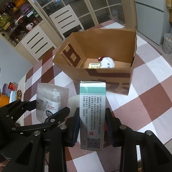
> What's the camera depth reading for the white-and-green carton at [92, 115]? Reply in plain English.
9.9 cm.
> how wide the white-and-green carton at [92, 115] is? Reply in plain English.
roughly 3.0 cm
